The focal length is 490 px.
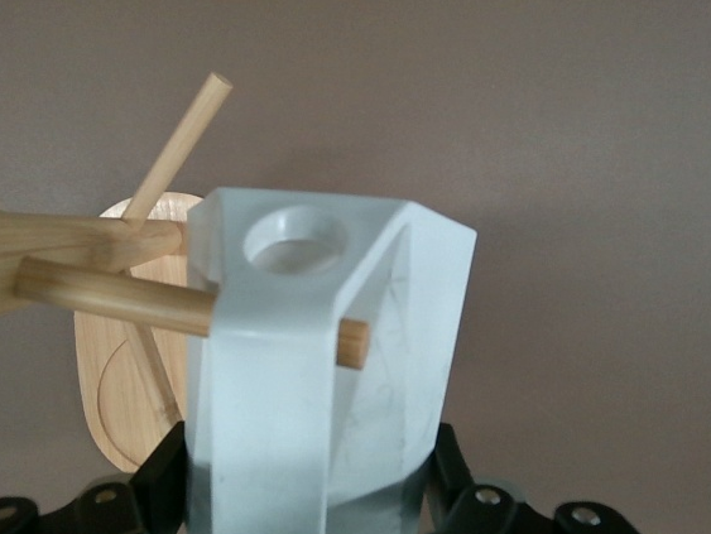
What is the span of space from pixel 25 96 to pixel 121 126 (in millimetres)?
64

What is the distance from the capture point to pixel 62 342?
344 millimetres

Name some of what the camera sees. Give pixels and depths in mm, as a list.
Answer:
- cup [313, 384]: 106 mm

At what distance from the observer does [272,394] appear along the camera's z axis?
0.349 feet

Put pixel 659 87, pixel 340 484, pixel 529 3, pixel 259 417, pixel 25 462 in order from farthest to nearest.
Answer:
pixel 659 87, pixel 529 3, pixel 25 462, pixel 340 484, pixel 259 417

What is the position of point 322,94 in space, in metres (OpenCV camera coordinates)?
(-0.025, -0.130, 0.369)

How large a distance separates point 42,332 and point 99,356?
0.148ft

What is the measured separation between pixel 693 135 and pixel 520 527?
0.458m

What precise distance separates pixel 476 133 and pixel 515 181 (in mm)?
52

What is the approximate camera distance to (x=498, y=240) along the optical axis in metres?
0.409

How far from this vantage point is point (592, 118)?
0.417m

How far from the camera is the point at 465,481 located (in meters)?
0.120

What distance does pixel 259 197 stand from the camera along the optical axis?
5.24 inches

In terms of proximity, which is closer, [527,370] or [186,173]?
[186,173]

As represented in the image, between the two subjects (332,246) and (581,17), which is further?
(581,17)

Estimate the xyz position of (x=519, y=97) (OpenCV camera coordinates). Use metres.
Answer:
(0.133, -0.138, 0.403)

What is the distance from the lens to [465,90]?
393 millimetres

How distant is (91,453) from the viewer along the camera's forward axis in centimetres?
35.4
